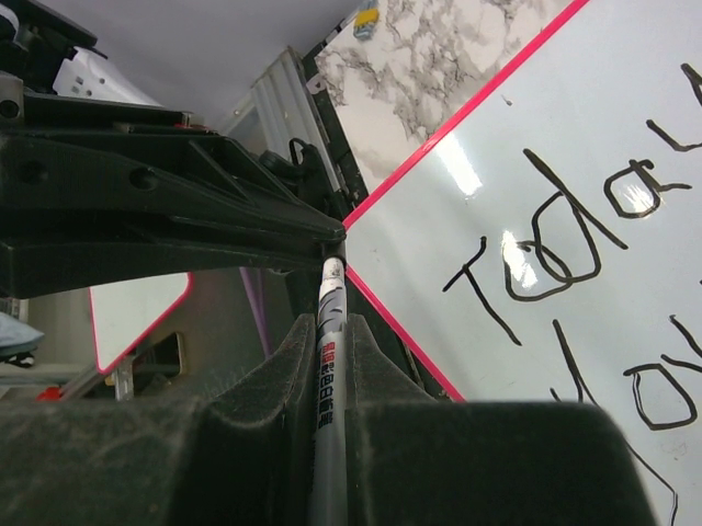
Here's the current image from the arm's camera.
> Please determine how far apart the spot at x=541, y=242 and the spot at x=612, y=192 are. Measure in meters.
About 0.046 meters apart.
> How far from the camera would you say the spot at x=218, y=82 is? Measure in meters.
That's 0.671 meters.
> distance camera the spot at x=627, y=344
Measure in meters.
I'd say 0.245 meters.
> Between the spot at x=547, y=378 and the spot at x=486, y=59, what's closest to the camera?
That's the spot at x=547, y=378.
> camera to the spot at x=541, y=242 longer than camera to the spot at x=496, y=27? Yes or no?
No
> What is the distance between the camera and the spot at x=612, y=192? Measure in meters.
0.237 meters.
